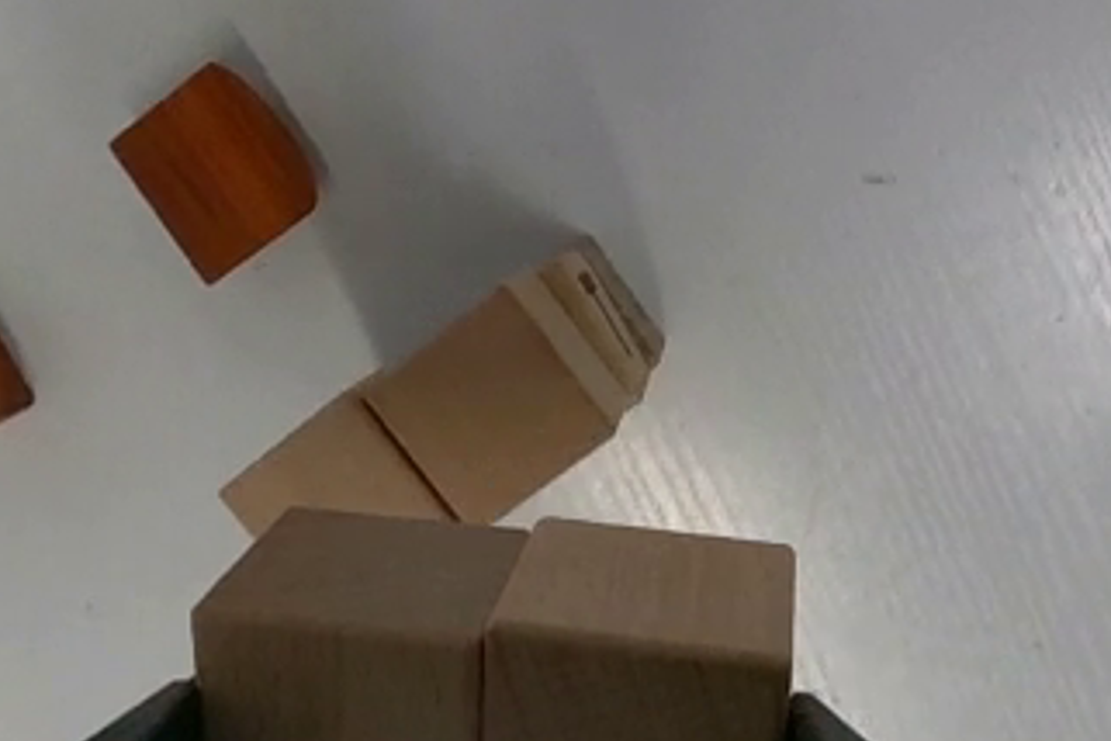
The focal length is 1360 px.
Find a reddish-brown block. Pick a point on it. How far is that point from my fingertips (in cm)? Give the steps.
Where the fingertips would meet: pixel (491, 713), depth ~ 14.9 cm
Reddish-brown block: pixel (223, 171), depth ~ 28.1 cm
Ahead = object depth - fingertip depth = 28.1 - 14.9 = 13.2 cm
Right of the fingertips ~ -6.1 cm
Down from the fingertips ~ -9.7 cm
Straight-line distance = sqrt(ahead**2 + right**2 + down**2) = sqrt(13.2**2 + (-6.1)**2 + (-9.7)**2) = 17.5 cm
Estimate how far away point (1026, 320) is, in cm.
28.6
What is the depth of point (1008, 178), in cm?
27.8
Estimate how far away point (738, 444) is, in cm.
30.2
